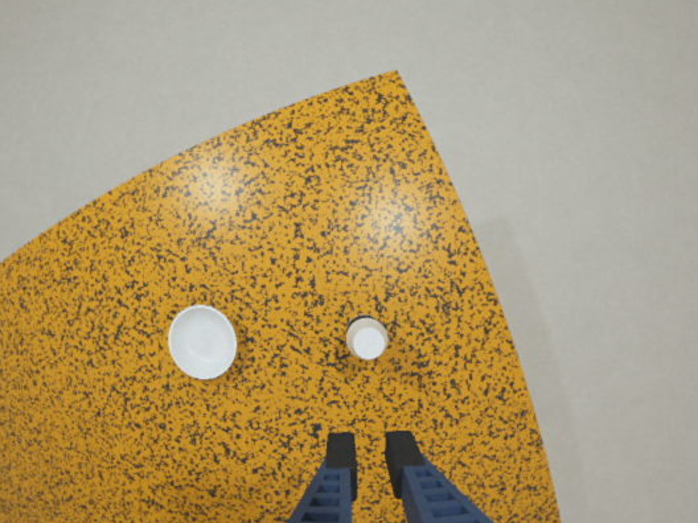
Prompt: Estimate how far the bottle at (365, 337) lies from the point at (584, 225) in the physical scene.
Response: 125.5 cm.

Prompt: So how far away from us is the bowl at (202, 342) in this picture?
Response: 47.4 cm.

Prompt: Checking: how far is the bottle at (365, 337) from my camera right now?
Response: 36.9 cm.

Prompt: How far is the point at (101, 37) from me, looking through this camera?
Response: 131.1 cm.

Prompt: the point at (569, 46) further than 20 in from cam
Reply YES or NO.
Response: YES.

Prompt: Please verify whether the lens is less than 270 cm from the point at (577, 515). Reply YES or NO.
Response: YES.

